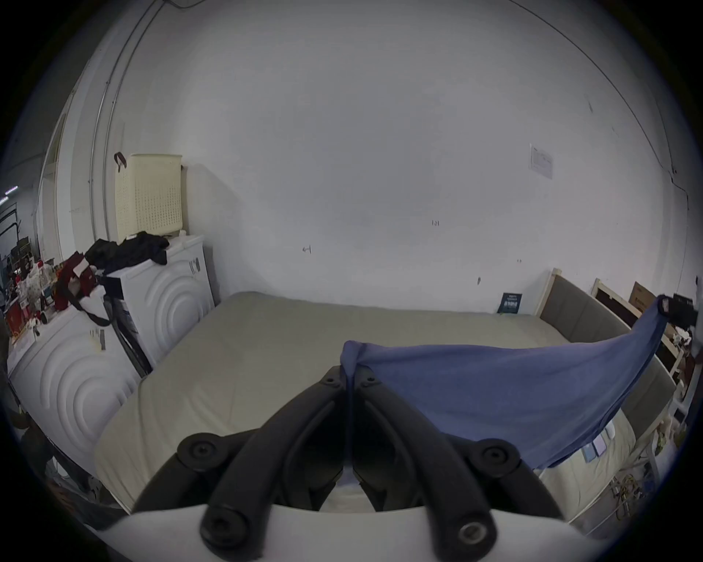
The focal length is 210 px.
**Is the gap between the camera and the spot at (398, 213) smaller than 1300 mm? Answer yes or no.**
yes

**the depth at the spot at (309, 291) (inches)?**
45.2 in

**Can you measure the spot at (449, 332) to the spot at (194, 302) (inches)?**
51.5 in

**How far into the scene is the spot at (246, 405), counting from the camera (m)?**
0.486 m

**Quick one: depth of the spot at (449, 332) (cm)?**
89.4 cm

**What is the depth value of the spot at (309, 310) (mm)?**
1002 mm

